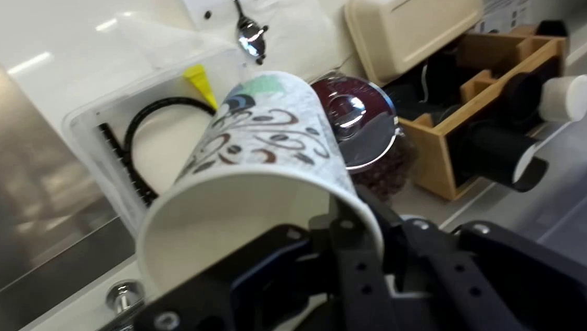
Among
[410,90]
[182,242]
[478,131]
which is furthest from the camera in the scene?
[410,90]

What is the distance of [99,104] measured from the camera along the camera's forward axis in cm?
46.4

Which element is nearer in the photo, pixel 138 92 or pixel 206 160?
pixel 206 160

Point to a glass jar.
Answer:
[357, 117]

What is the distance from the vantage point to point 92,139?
18.79 inches

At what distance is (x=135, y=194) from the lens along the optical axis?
493 mm

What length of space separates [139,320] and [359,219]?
78 mm

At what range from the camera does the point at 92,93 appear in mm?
460

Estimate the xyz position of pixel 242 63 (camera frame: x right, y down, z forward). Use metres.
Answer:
(-0.072, -0.142, 0.534)

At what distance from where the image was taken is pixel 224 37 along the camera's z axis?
20.20 inches

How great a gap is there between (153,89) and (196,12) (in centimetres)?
11.2

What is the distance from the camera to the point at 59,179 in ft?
2.062

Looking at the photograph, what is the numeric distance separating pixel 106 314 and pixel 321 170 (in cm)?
57.5

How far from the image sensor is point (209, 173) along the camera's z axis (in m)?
0.119

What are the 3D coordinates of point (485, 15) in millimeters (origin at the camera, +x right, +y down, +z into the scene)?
(358, -280, 730)

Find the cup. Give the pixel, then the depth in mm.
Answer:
(268,134), 140 mm

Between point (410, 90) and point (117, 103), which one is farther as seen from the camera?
point (410, 90)

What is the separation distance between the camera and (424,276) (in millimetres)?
101

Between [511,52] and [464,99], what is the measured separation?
0.139m
